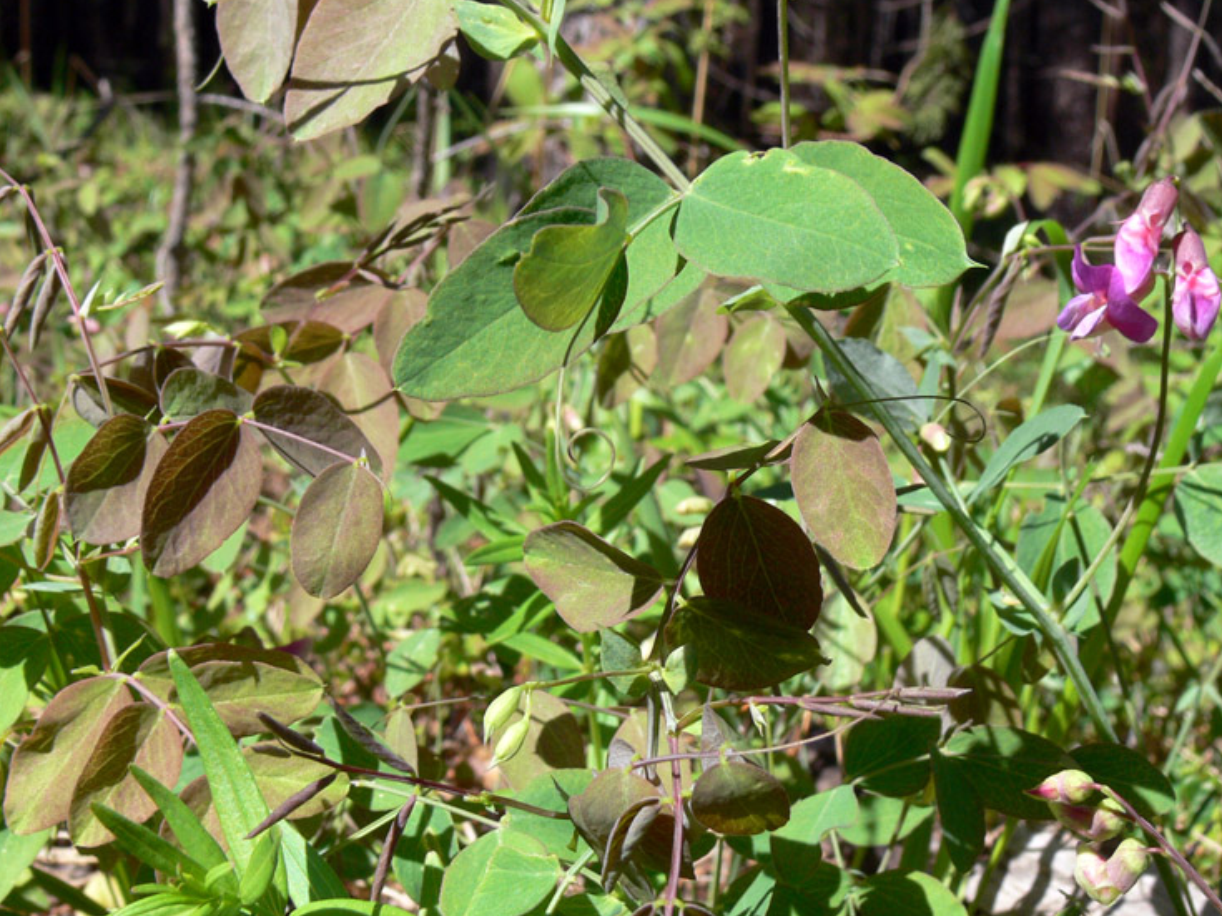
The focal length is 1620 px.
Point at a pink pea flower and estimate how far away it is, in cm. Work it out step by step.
Pixel: (1144, 235)
Endpoints: (1124, 290), (1164, 178)
Apparent size = √((1164 − 1124)² + (290 − 178)²) = 119 px
Physical size ≈ 1.8 cm
Distance = focal length × physical size ÷ apparent size = 1620 × 1.8 ÷ 119 = 24.5 cm
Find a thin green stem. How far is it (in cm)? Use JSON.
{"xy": [783, 65], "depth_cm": 21.4}
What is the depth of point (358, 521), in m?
0.26
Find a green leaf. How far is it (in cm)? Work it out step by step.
Pixel: (220, 767)
Endpoints: (173, 652), (251, 860)
Apparent size = √((251 − 173)² + (860 − 652)²) = 222 px
Physical size ≈ 3.3 cm
Distance = focal length × physical size ÷ apparent size = 1620 × 3.3 ÷ 222 = 24.1 cm
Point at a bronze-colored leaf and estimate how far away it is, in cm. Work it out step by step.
Pixel: (200, 492)
Endpoints: (157, 576), (238, 418)
Apparent size = √((238 − 157)² + (576 − 418)²) = 178 px
Physical size ≈ 2.8 cm
Distance = focal length × physical size ÷ apparent size = 1620 × 2.8 ÷ 178 = 25.5 cm
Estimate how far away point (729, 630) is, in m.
0.25
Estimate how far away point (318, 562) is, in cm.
25.8
